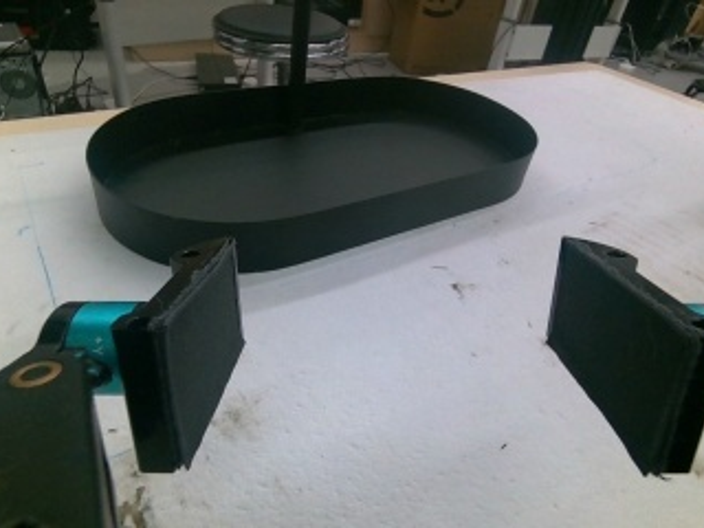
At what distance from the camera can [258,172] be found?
307 mm

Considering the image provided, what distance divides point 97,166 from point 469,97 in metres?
0.280

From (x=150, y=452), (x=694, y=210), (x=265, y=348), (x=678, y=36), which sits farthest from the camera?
(x=678, y=36)

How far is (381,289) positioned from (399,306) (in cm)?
1.4

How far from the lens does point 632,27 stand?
3.415 metres

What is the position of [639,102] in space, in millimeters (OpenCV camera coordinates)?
(325, -183, 535)

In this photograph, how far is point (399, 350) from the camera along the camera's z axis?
8.14 inches

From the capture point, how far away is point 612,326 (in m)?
0.086

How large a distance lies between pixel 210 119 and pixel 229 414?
225 mm

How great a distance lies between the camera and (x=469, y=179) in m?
0.281

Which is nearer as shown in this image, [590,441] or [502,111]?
[590,441]

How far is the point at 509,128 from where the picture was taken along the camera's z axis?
37.0cm

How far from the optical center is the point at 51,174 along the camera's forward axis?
0.927 ft

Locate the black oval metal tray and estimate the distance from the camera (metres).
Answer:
[317,166], 0.324 metres

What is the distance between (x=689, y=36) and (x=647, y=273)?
173.77 inches

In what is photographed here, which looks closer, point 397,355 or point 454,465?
point 454,465

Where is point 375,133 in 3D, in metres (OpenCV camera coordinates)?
(0.018, -0.103, 0.377)

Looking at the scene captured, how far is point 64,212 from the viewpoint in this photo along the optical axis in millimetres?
257
